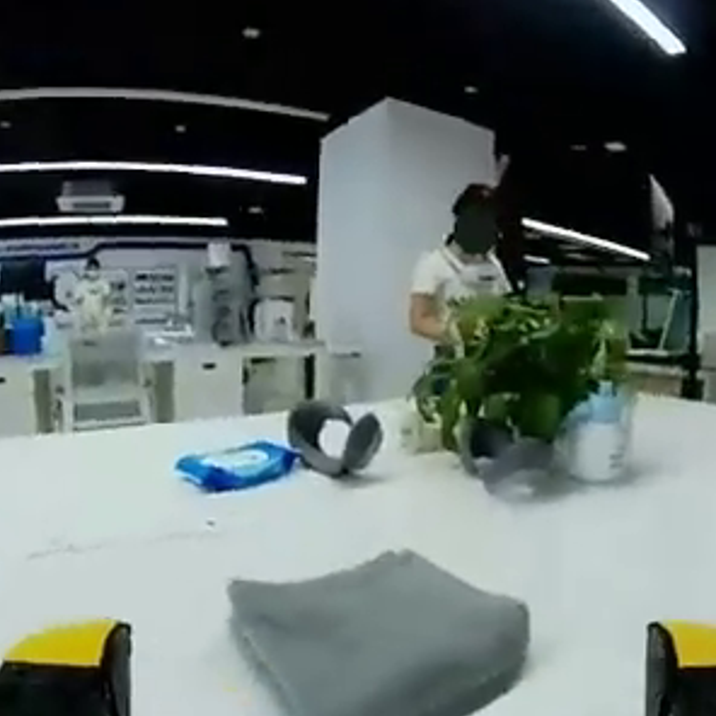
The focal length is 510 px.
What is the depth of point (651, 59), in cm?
263.2
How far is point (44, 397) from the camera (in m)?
2.25
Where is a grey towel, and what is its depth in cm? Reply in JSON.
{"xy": [380, 651], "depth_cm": 30.9}
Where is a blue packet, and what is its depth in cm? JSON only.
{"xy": [235, 470], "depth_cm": 72.2}
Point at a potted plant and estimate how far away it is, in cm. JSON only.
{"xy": [526, 364], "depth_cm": 79.1}
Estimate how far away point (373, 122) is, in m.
3.54
